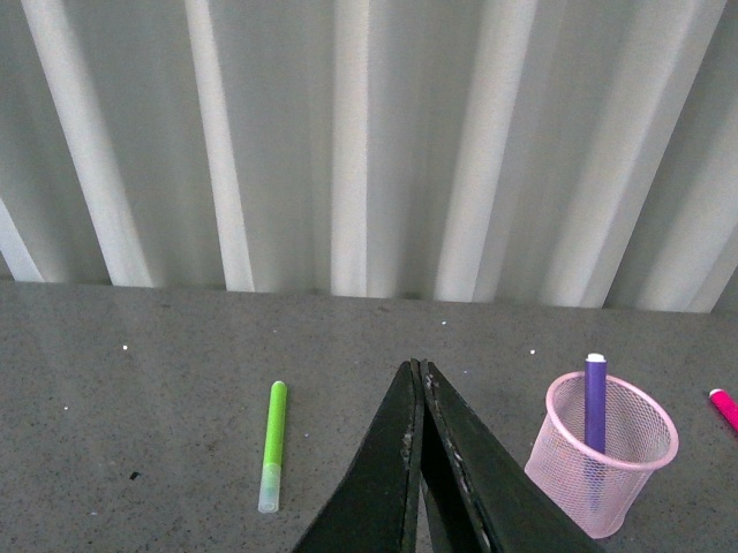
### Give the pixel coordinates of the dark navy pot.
not in frame

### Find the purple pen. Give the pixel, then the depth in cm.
(595, 399), 35.6 cm

